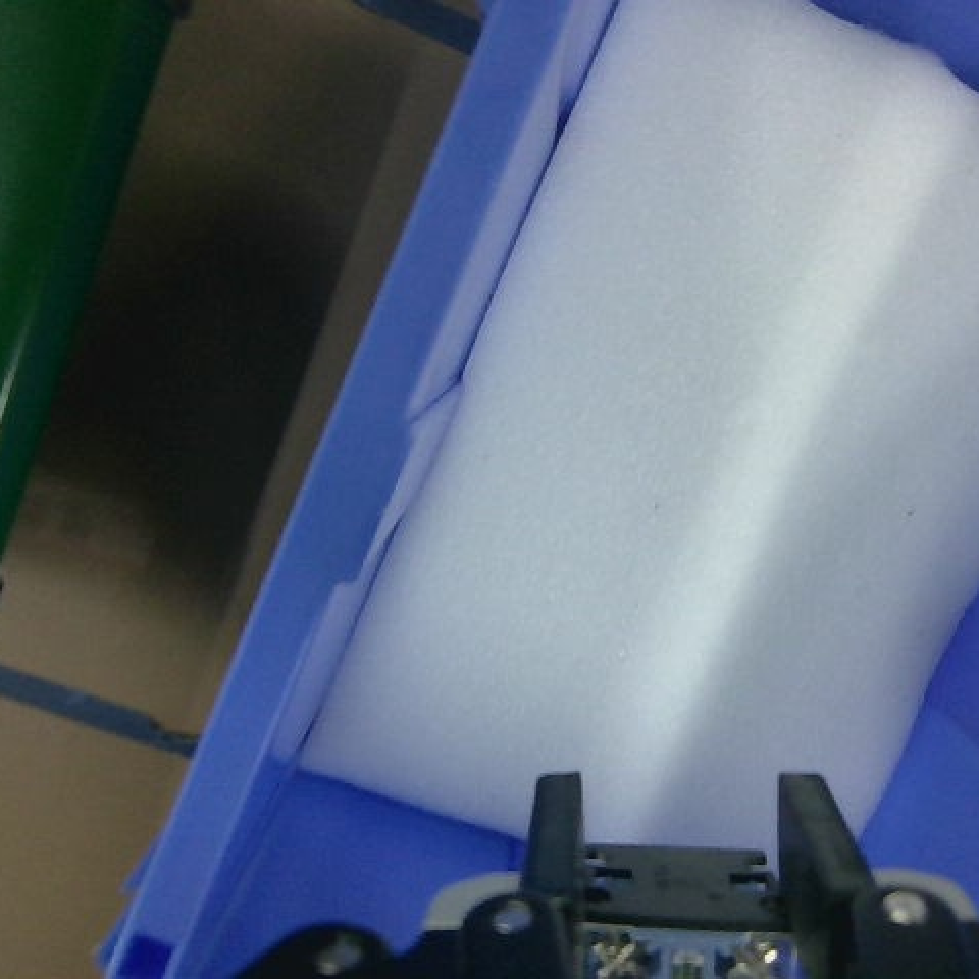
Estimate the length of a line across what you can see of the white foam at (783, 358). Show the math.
True size: about 24.2 cm
Edge pixels: (589, 811), (915, 51)
Size in pixels = sqrt((915 - 589)^2 + (811 - 51)^2) = 827 px
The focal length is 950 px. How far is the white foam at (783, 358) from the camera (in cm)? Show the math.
Distance from the camera = focal length * true size / size in pixels = 950 * 24.2 / 827 = 27.8 cm
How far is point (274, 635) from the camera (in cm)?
16.8
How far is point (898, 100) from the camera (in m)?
0.268
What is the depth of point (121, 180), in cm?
22.7
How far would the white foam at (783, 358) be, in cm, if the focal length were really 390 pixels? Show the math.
Distance from the camera = focal length * true size / size in pixels = 390 * 24.2 / 827 = 11.4 cm
